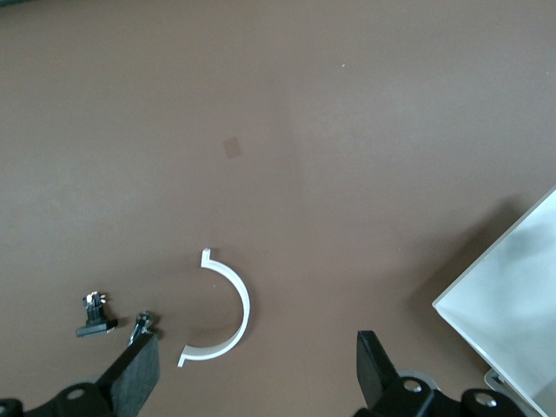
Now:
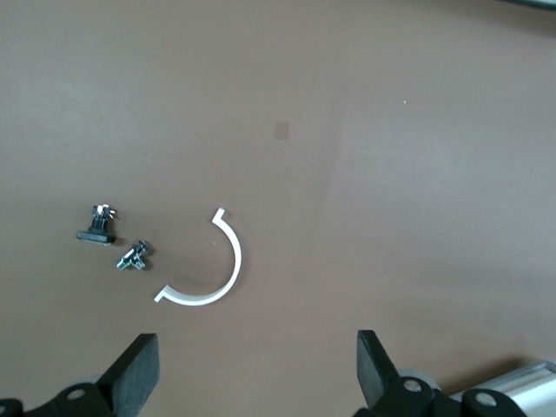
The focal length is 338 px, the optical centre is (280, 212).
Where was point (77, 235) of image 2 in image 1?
[78, 334]
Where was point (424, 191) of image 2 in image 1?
[402, 146]
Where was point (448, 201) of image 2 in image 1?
[431, 145]
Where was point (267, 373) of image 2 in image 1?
[321, 393]
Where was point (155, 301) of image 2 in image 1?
[179, 366]
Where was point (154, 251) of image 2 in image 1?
[159, 317]
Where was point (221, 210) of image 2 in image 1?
[207, 251]
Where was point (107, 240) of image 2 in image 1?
[108, 326]
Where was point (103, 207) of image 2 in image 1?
[92, 295]
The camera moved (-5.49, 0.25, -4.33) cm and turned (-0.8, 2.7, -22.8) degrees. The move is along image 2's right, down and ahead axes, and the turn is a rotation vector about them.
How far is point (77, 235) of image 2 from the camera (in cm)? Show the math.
Same point in image 1: (78, 334)
Lens distortion: small
Without the rotation = (78, 334) rotated by (0.8, -2.7, 22.8) degrees = (25, 239)
Disparity in x = 25 - 77 = -52 px
Pixels from centre = 25 - 280 = -255 px
Depth = (focal length × move right - pixels from centre × move ahead) / disparity = (338 × (-5.49) - (-255) × (-4.33)) / (-52) = (-1855.62 - 1104.15) / (-52) = -2959.77 / (-52) = 56.9 cm
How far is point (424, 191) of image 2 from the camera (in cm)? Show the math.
Same point in image 1: (402, 146)
Lens distortion: small
Without the rotation = (402, 146) rotated by (0.8, -2.7, 22.8) degrees = (401, 191)
Disparity in x = 401 - 424 = -23 px
Pixels from centre = 401 - 280 = 121 px
Depth = (focal length × move right - pixels from centre × move ahead) / disparity = (338 × (-5.49) - 121 × (-4.33)) / (-23) = (-1855.62 - (-523.93)) / (-23) = -1331.69 / (-23) = 57.9 cm
